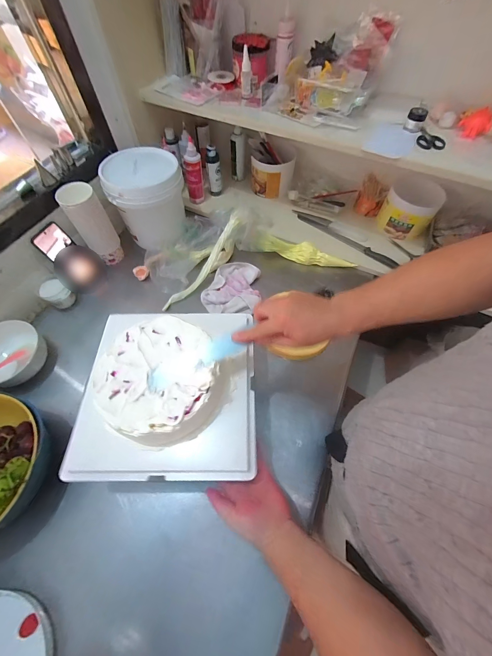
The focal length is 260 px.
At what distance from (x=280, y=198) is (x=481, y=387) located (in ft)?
2.84

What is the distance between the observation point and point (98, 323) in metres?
0.74

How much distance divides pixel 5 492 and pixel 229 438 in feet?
1.14

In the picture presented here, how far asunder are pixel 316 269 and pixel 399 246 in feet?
0.88

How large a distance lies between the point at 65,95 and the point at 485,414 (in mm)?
982

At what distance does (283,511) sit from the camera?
376 mm

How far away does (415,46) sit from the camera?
605 mm

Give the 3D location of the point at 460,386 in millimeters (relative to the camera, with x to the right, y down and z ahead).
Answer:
(173, 47, 211)

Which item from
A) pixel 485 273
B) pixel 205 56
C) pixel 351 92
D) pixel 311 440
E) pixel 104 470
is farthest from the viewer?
pixel 205 56

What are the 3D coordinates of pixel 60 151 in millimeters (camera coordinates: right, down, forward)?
(-450, -428, 634)

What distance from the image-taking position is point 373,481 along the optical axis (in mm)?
259

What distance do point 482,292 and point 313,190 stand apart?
723 millimetres

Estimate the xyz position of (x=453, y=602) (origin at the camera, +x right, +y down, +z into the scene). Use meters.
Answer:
(0.128, 0.170, 0.162)

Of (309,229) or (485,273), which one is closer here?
(485,273)

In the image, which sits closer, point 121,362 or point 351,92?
point 121,362

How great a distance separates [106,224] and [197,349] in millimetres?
517

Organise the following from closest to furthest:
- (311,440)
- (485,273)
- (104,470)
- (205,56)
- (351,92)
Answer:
1. (485,273)
2. (104,470)
3. (311,440)
4. (351,92)
5. (205,56)

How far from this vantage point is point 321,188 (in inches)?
35.00

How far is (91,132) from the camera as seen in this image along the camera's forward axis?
677 millimetres

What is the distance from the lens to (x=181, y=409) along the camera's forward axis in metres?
0.36

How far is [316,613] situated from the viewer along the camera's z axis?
288 millimetres

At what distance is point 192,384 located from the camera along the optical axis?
1.232 feet

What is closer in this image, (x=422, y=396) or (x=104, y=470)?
(x=422, y=396)
